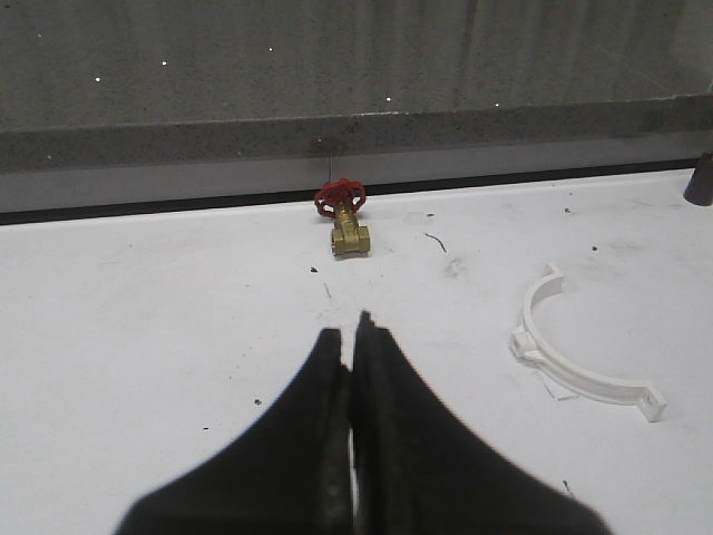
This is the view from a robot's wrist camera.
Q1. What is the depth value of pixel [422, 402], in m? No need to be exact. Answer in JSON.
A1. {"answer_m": 0.09}

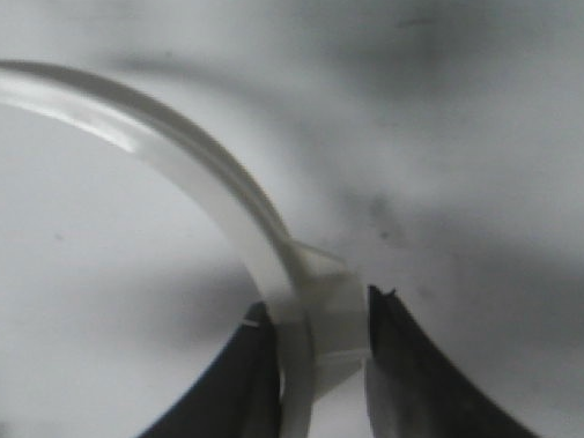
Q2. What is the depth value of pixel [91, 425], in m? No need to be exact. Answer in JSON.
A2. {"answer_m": 0.18}

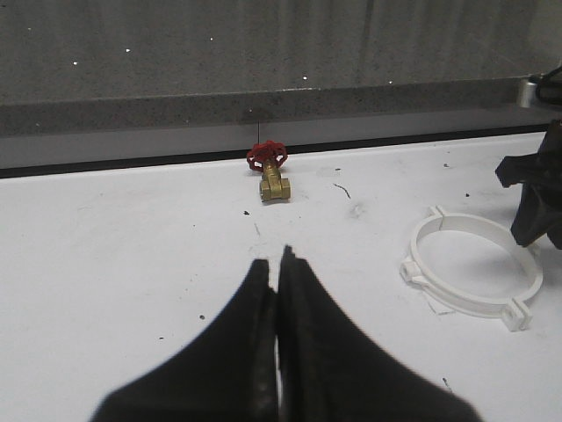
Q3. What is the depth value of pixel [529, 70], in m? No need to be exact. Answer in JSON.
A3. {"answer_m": 0.60}

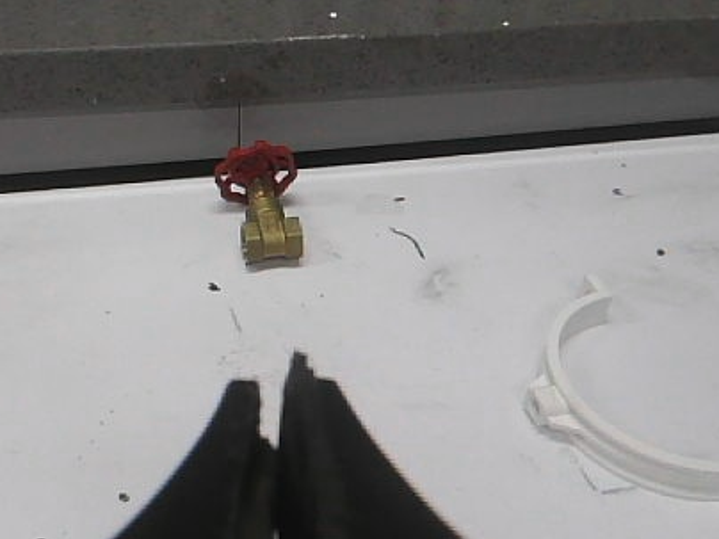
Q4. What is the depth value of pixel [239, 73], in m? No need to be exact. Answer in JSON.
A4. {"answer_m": 0.53}

